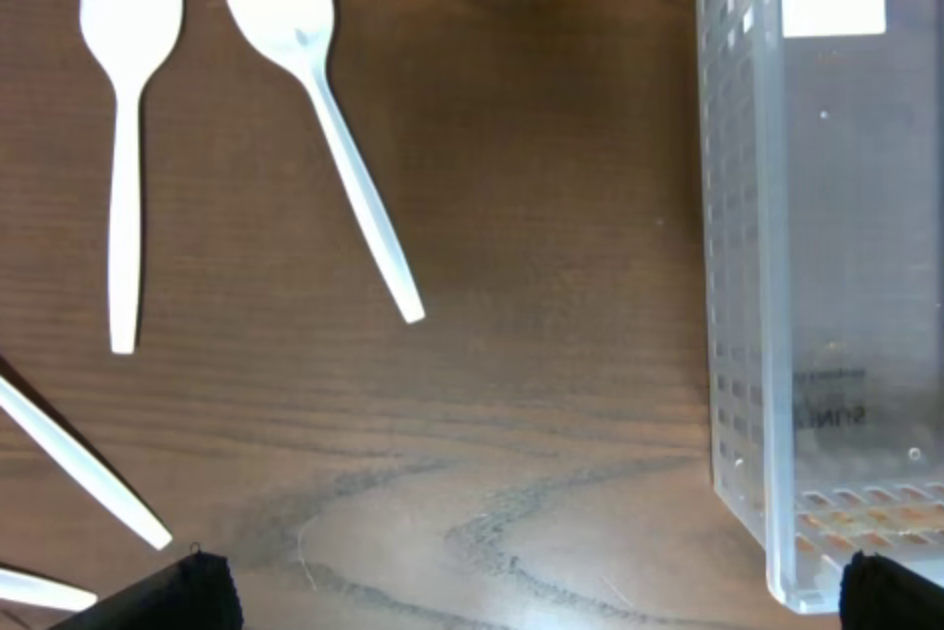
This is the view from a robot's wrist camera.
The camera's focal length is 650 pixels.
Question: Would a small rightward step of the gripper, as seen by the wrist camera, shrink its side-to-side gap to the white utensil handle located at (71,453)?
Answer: No.

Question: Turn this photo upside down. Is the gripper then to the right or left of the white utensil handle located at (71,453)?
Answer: Left.

